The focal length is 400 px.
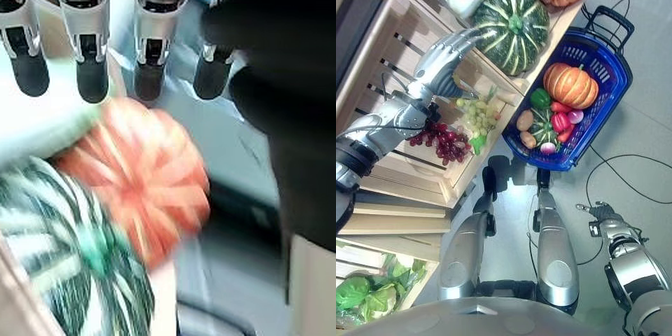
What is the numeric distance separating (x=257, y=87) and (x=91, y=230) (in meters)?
0.266

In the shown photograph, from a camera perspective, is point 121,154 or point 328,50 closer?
point 328,50

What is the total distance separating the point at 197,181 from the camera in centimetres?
51.5

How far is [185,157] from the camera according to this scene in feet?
1.698

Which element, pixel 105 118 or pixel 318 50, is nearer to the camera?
pixel 318 50

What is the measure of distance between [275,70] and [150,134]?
0.436m

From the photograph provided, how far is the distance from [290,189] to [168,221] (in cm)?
40.2

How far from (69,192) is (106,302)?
98 mm

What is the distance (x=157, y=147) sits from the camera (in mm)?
495

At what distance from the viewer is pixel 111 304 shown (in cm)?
27.8

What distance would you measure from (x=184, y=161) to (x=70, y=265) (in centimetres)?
27.5

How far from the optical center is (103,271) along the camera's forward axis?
0.974 feet

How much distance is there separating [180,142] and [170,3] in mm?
399

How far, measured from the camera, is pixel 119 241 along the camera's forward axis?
0.341 m

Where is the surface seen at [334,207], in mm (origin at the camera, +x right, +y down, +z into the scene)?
(31, 8, 80)

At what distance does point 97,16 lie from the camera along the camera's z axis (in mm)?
134

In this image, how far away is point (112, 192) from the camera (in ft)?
1.477

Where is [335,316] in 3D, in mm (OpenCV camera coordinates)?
(39, 36, 99)

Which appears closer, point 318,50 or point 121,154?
point 318,50

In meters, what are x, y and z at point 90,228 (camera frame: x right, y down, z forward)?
(-0.064, 0.050, 0.319)

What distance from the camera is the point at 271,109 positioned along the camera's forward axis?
0.071 meters
